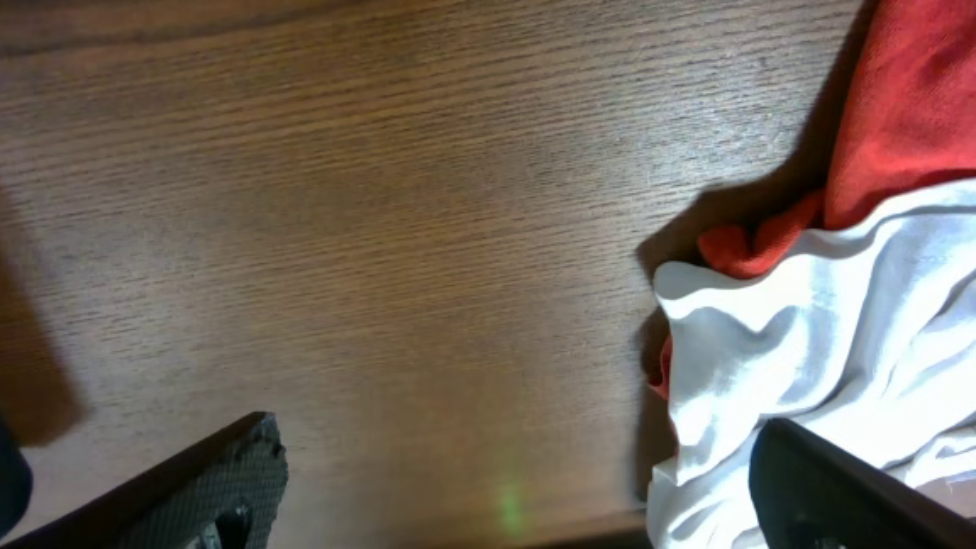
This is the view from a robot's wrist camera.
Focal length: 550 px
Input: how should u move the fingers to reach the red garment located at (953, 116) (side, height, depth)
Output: right 4.6 inches, up 1.6 inches and forward 3.0 inches
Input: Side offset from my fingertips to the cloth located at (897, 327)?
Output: right 4.8 inches
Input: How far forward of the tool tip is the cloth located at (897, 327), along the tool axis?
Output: 3.1 inches
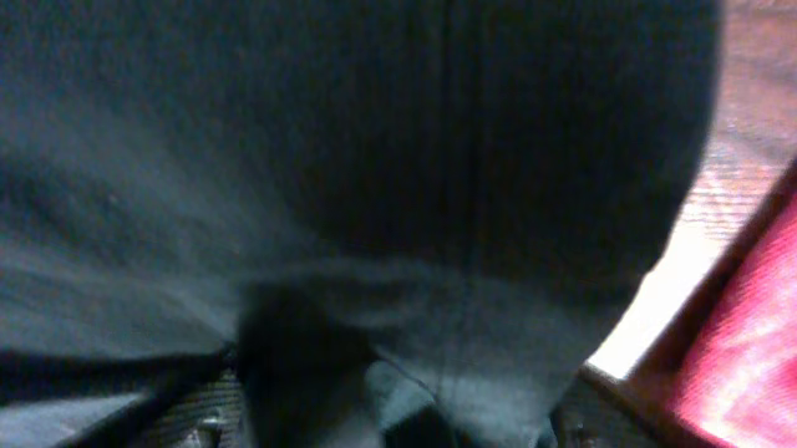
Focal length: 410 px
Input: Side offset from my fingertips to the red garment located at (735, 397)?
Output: right 2.8 inches
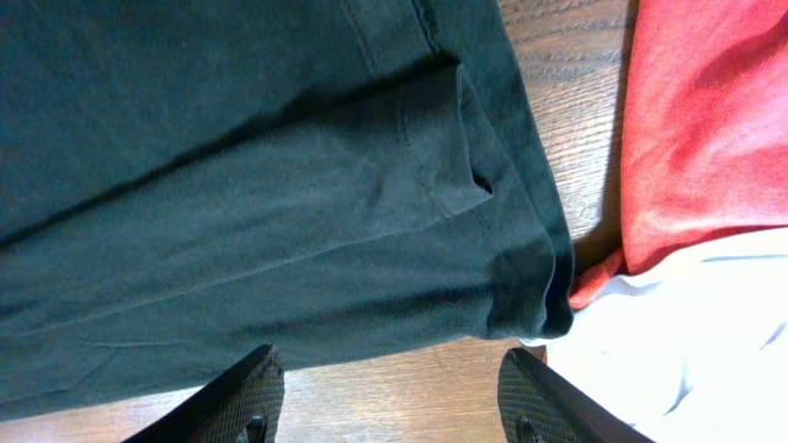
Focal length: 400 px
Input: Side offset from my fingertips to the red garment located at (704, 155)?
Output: right 4.3 inches
